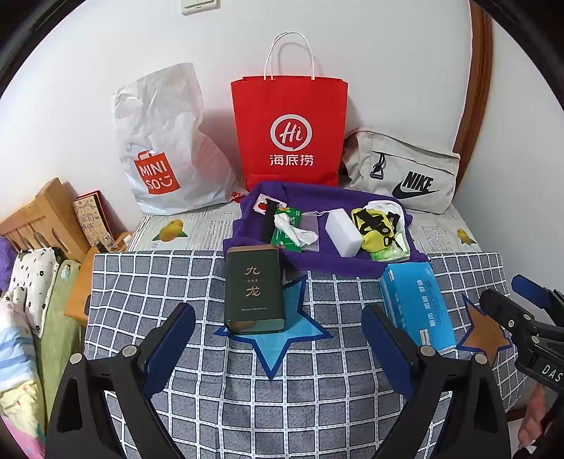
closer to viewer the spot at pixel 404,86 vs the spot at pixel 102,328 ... the spot at pixel 102,328
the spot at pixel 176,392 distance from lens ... 22.9 centimeters
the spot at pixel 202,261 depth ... 36.6 centimeters
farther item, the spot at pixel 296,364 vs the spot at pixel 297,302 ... the spot at pixel 297,302
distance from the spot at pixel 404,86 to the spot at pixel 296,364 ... 69.3 centimeters
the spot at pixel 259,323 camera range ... 26.6 centimeters
